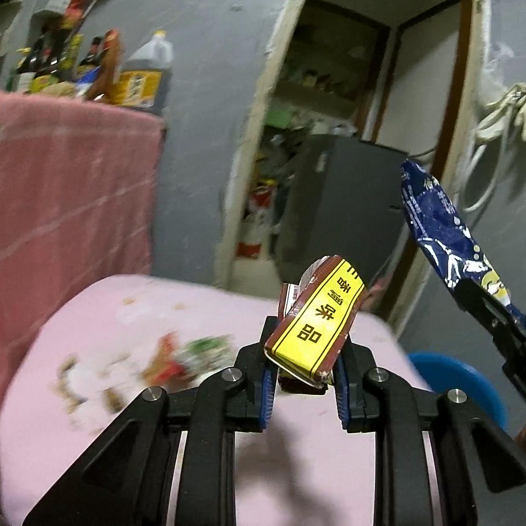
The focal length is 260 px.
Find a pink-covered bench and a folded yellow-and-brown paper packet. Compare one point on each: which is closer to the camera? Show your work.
Pink-covered bench: pixel (99, 337), depth ≈ 20.5 cm
Folded yellow-and-brown paper packet: pixel (316, 328), depth ≈ 7.9 cm
Compare the depths: 7.9 < 20.5
Answer: folded yellow-and-brown paper packet
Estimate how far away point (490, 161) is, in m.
0.720
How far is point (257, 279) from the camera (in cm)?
149.6
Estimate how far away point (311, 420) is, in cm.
20.5
